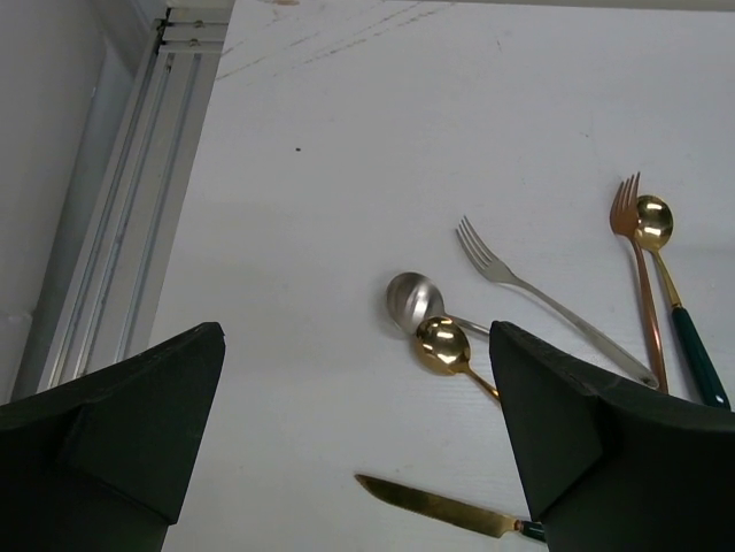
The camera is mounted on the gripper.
[request] Which way should the gripper drift, right or left, to steer clear of the fork at [484, 259]?
[reply] left
[request] Looking at this photo, which side of the dark green handle at [710, 388] holds the gold spoon at [440, 344], right or left?
[reply] left
[request] A curtain drawn across the picture starting from the left side would cover which first, the dark green handle at [710, 388] or the gold spoon at [440, 344]?
[reply] the gold spoon
[request] Compared with the left side of the image, does the right side show more or less of the fork at [484, 259]?
[reply] more
